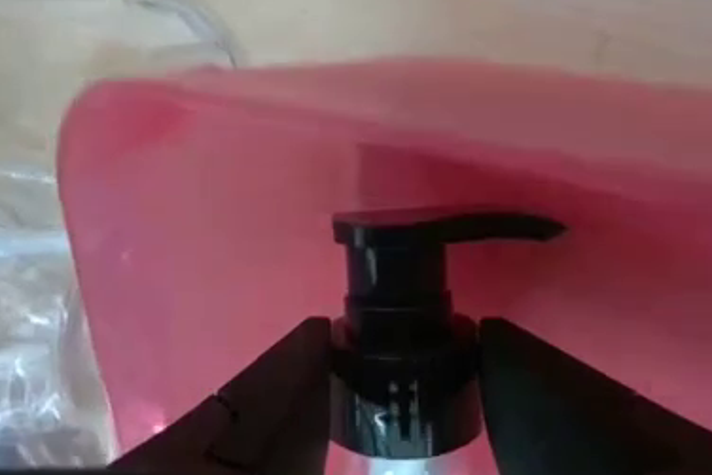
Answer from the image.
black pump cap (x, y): (404,241)
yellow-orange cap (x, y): yellow-orange cap not found
